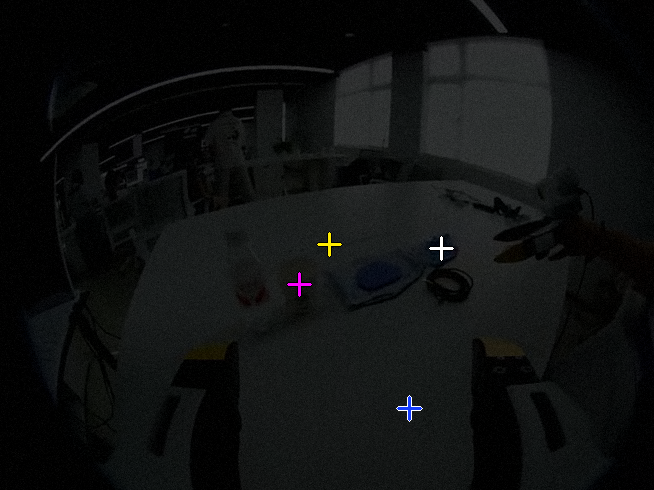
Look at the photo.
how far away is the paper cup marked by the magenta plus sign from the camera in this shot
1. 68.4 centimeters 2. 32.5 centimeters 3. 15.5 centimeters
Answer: 2
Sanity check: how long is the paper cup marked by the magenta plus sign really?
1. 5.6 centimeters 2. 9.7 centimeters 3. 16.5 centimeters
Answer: 2
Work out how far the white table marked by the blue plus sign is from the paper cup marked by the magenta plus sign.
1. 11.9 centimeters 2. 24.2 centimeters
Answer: 2
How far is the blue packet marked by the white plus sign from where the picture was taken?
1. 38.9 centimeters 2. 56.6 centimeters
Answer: 2
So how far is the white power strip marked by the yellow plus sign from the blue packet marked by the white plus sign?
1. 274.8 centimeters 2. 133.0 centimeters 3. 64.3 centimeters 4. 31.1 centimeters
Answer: 4
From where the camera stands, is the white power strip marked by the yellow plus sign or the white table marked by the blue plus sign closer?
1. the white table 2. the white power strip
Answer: 1
